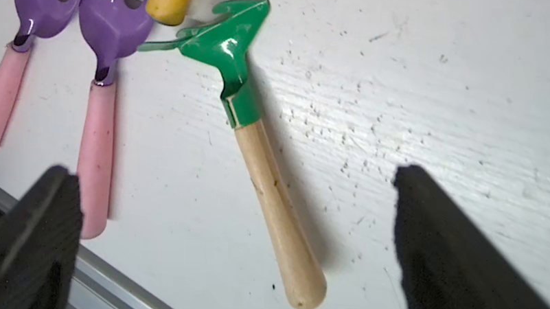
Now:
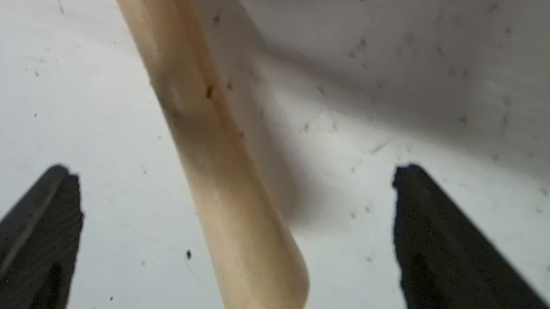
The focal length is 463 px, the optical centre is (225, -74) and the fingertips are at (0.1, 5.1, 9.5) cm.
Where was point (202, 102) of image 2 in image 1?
[272, 187]
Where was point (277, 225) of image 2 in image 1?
[308, 252]
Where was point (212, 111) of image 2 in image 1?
[276, 192]
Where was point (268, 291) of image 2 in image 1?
[304, 284]
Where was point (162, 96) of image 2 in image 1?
[255, 184]
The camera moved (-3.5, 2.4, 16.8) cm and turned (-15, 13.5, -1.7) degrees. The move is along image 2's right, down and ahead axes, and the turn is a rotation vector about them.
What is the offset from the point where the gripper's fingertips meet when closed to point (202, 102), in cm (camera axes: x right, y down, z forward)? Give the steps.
In image 1: (272, 187)
Lens distortion: small, but non-square pixels can throw off triangulation
Depth by eye ≈ 10.9 cm
Right of the camera ≈ -0.5 cm
Down from the camera ≈ 3.9 cm
From the fingertips = (right, down, depth) − fingertips = (-0.5, 3.9, 10.9) − (0.1, 5.1, 9.5) = (-0.6, -1.2, 1.4) cm
Between the fingers? no
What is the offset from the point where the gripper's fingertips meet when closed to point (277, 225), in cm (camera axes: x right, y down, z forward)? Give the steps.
In image 1: (308, 252)
Lens distortion: small, but non-square pixels can throw off triangulation
Depth by eye ≈ 11.5 cm
Right of the camera ≈ 1.3 cm
Down from the camera ≈ 6.9 cm
From the fingertips = (right, down, depth) − fingertips = (1.3, 6.9, 11.5) − (0.1, 5.1, 9.5) = (1.2, 1.8, 2.0) cm
Between the fingers? no
